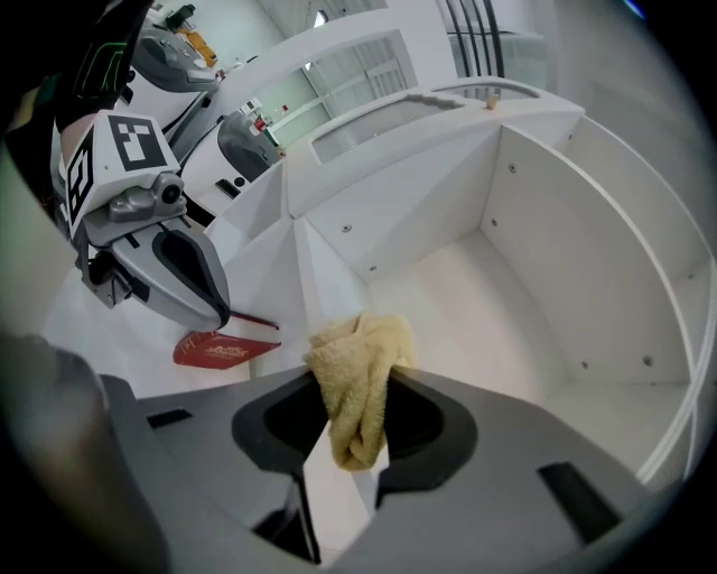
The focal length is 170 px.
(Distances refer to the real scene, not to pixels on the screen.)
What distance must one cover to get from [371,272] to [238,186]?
0.843m

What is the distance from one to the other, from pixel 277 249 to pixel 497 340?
1.326ft

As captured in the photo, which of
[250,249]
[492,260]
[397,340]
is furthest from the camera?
[492,260]

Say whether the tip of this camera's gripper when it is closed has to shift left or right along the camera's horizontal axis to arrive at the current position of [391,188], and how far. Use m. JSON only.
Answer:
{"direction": "right", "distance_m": 0.048}

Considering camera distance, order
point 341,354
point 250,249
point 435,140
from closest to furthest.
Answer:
point 341,354 → point 435,140 → point 250,249

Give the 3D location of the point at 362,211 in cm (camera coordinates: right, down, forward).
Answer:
(0.4, -9.8, 21.7)

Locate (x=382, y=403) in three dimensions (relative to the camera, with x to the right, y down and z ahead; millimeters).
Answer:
(13, 68, 85)

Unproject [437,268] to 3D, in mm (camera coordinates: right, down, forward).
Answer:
(171, -34, 351)

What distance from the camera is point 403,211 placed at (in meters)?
0.240

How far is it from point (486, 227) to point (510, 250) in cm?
7.5

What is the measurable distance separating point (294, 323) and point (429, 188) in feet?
1.344

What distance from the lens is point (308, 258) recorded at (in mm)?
161

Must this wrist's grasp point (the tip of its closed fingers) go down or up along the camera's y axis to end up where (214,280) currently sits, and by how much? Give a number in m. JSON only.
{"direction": "up", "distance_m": 0.056}

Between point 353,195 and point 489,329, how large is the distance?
326 millimetres

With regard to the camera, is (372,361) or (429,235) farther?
(429,235)

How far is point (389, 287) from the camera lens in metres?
0.377

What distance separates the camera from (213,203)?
0.659 m

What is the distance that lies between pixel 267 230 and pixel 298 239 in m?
0.065

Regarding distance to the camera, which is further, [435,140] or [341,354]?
[435,140]

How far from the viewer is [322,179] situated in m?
0.182

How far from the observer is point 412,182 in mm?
199

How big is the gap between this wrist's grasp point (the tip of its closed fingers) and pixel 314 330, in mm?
43

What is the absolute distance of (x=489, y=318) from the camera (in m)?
0.274

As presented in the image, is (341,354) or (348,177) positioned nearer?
(341,354)

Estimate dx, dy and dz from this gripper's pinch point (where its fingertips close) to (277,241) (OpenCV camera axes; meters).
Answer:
(-0.103, -0.110, 0.104)

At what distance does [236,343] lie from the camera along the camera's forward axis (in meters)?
0.301

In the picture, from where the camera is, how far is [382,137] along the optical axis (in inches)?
6.99
